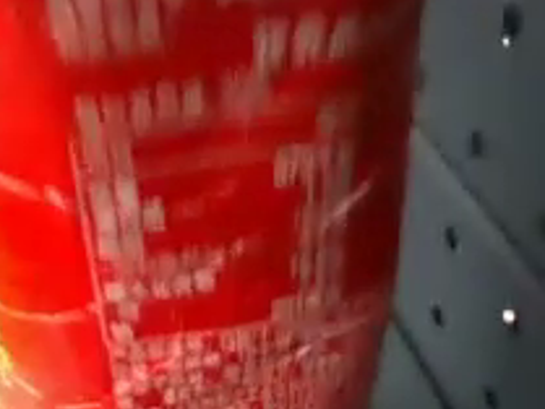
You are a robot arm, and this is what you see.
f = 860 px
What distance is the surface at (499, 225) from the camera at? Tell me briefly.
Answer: The surface at (499, 225) lies at roughly 180 mm from the camera.
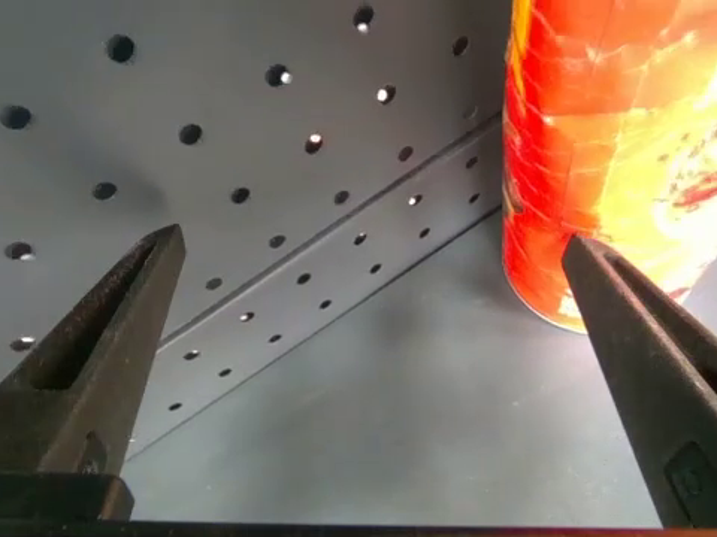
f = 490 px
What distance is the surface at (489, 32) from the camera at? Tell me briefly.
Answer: The surface at (489, 32) lies at roughly 146 mm from the camera.
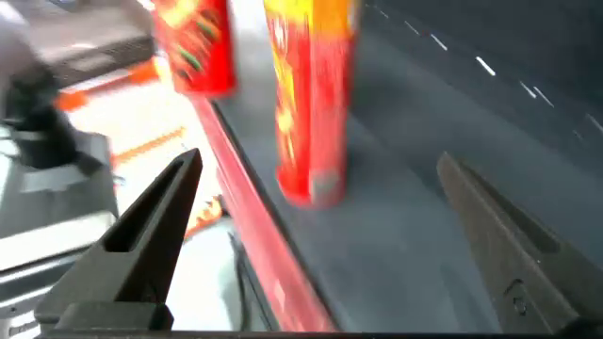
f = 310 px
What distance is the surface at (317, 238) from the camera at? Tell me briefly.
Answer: The surface at (317, 238) lies at roughly 282 mm from the camera.
